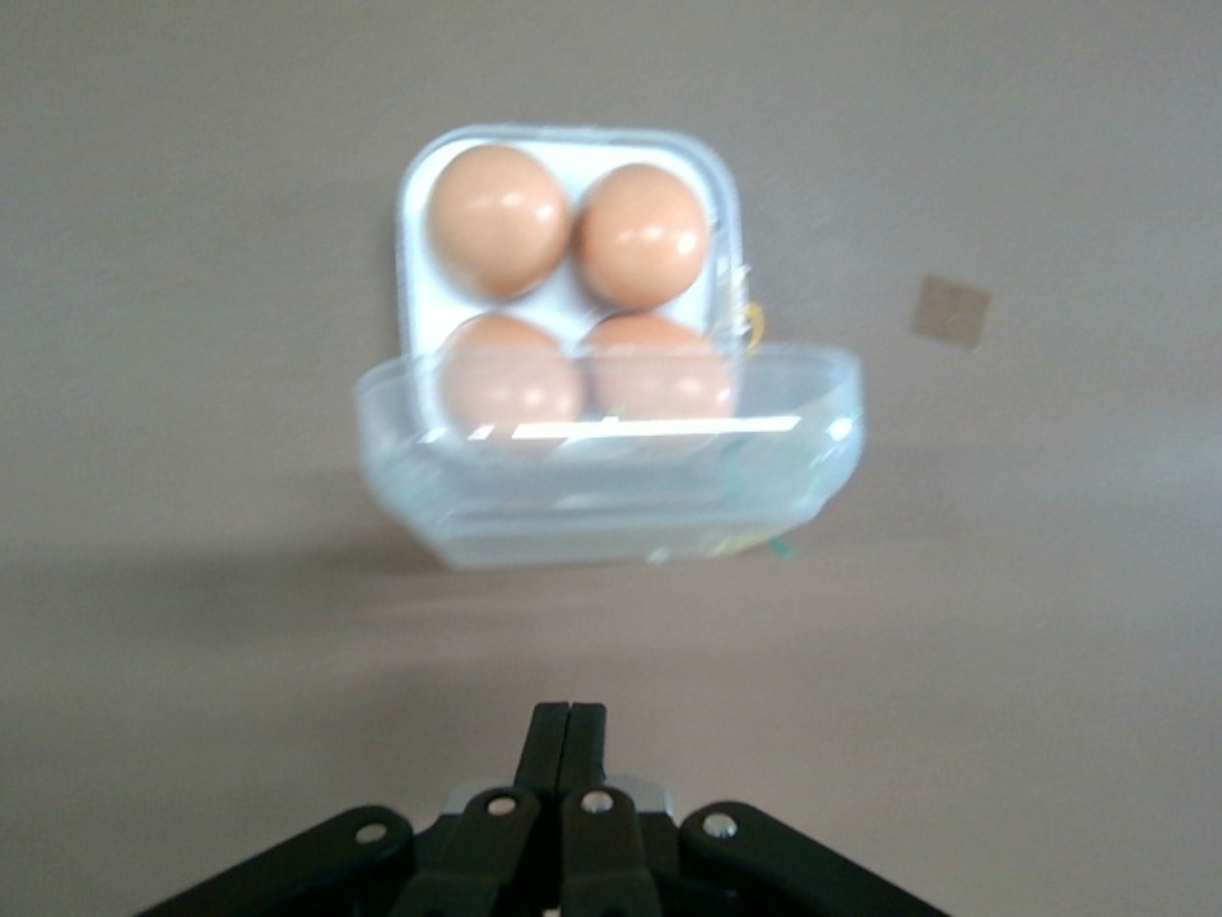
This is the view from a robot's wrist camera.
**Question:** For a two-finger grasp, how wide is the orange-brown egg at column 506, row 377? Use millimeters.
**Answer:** ~43 millimeters

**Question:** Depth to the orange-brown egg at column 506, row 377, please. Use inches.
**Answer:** ~8.6 inches

